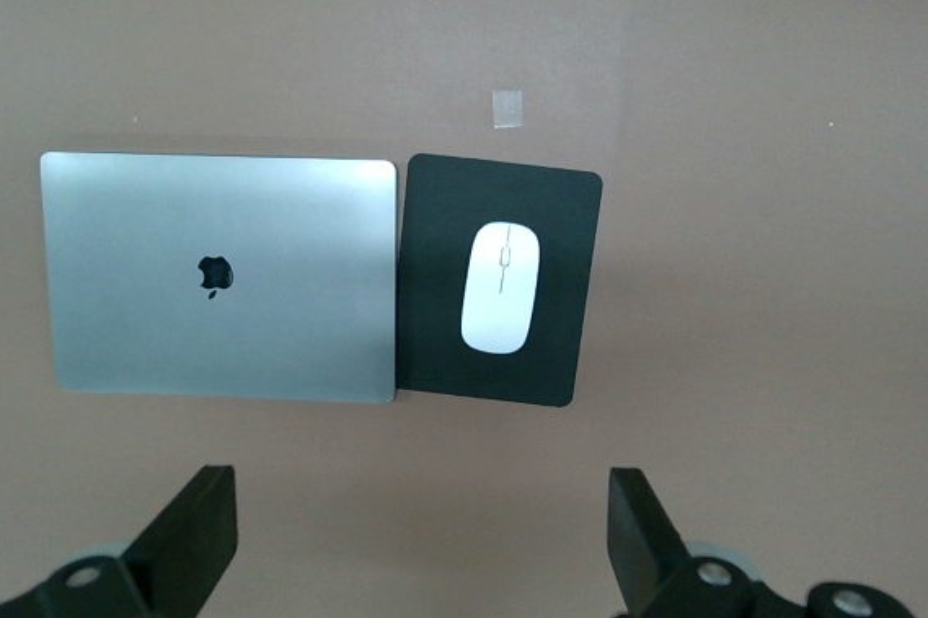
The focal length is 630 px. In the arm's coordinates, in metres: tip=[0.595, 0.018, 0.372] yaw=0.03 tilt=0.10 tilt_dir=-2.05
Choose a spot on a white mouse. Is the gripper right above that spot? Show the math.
White mouse: at (503, 256)
Spot straight below the gripper: (472, 240)
Error right in the picture ≈ 0.026 m
Error up in the picture ≈ -0.014 m
Picture right, in the arm's axes = (cos(yaw), sin(yaw)) = (cos(0.03), sin(0.03)) = (1.000, 0.030)
Picture up, in the arm's axes = (-sin(yaw), cos(yaw)) = (-0.030, 1.000)
Move = error right × picture right + error up × picture up = 0.026 × (1.000, 0.030) + (-0.014) × (-0.030, 1.000) = (0.026, -0.013) m
New position = tip + move = (0.595, 0.018) + (0.026, -0.013) = (0.621, 0.005) m
Length of the move = √(0.026² + (-0.013)²) = 0.029 m
Lined up (within 0.02 m)? 0.029 ≥ 0.02, so no
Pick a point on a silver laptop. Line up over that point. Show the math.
Silver laptop: at (209, 276)
Spot straight below the gripper: (472, 240)
Error right in the picture ≈ -0.225 m
Error up in the picture ≈ -0.026 m
Picture right, in the arm's axes = (cos(yaw), sin(yaw)) = (cos(0.03), sin(0.03)) = (1.000, 0.030)
Picture up, in the arm's axes = (-sin(yaw), cos(yaw)) = (-0.030, 1.000)
Move = error right × picture right + error up × picture up = -0.225 × (1.000, 0.030) + (-0.026) × (-0.030, 1.000) = (-0.224, -0.033) m
New position = tip + move = (0.595, 0.018) + (-0.224, -0.033) = (0.371, -0.015) m
Length of the move = √((-0.224)² + (-0.033)²) = 0.226 m
Lined up to begin with (within 0.02 m)? 0.226 ≥ 0.02, so no
